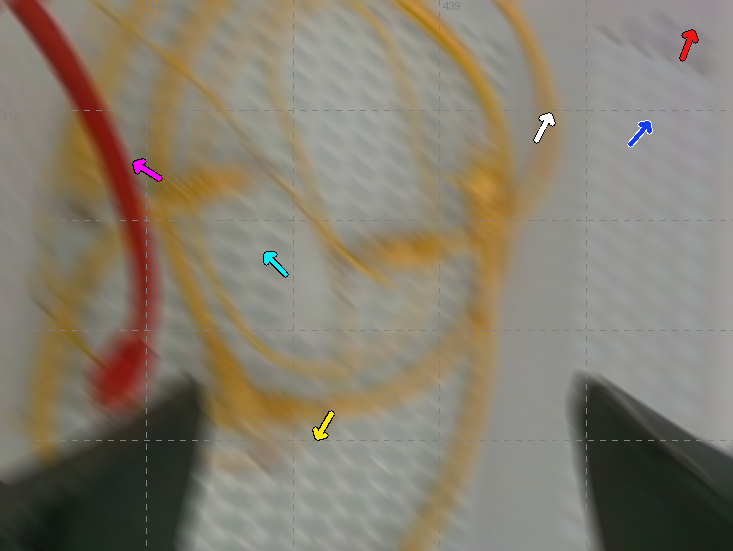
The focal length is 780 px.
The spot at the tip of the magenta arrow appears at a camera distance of 0.269m.
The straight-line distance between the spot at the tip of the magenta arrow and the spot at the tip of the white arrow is 0.178m.
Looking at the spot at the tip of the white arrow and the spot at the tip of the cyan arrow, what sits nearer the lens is the spot at the tip of the cyan arrow.
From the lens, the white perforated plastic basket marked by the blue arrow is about 0.311m away.
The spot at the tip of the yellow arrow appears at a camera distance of 0.291m.
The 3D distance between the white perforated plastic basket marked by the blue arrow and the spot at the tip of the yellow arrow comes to 0.182m.
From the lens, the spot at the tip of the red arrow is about 0.302m away.
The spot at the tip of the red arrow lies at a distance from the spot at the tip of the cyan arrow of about 0.188m.
